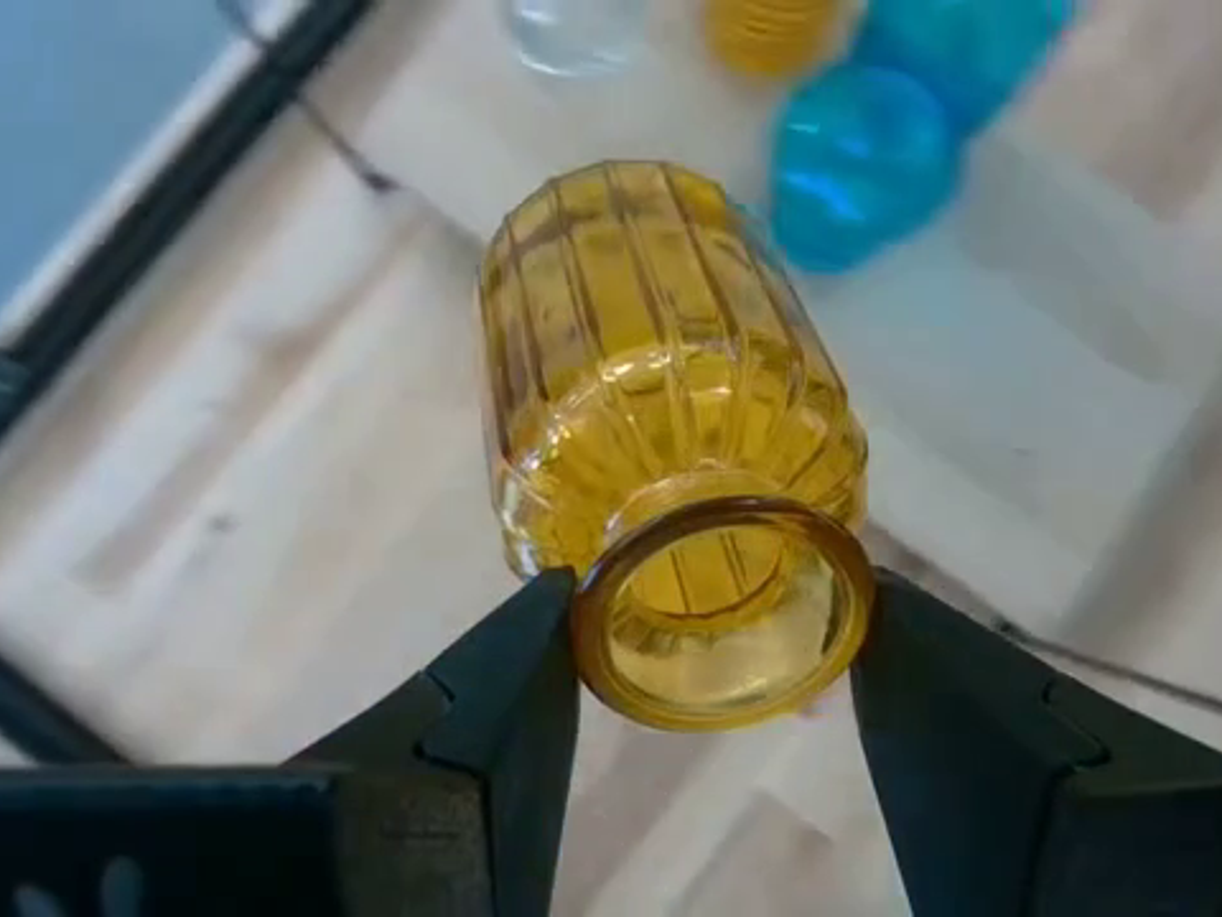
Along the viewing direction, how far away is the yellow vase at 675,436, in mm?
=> about 105 millimetres
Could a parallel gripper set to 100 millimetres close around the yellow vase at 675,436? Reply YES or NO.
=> YES
